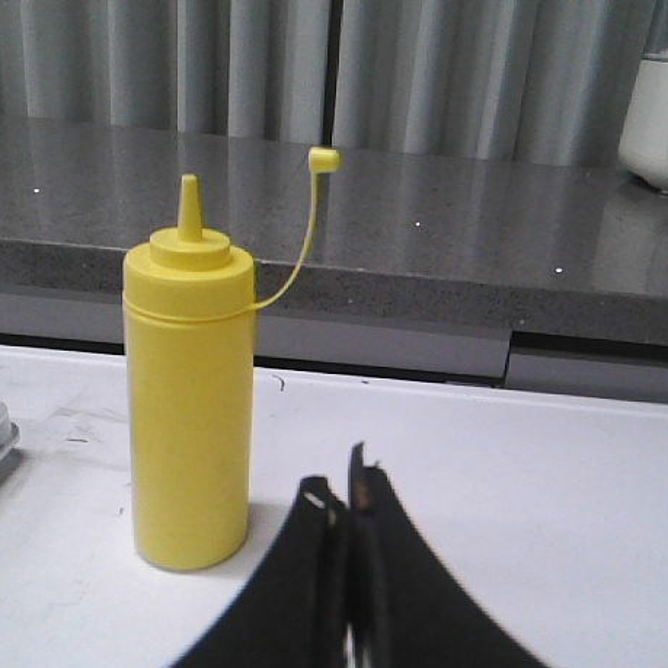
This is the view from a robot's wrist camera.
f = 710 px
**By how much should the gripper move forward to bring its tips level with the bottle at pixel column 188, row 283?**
207 millimetres ahead.

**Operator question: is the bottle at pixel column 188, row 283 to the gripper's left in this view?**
yep

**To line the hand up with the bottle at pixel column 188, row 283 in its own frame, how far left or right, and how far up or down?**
You'd move 68 millimetres left and 20 millimetres down.

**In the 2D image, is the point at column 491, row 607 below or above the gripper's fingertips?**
In the 2D image, the point at column 491, row 607 is below the gripper's fingertips.

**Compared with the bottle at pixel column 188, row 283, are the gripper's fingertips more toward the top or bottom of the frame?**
The gripper's fingertips are nearer the bottom of the frame than the bottle at pixel column 188, row 283.

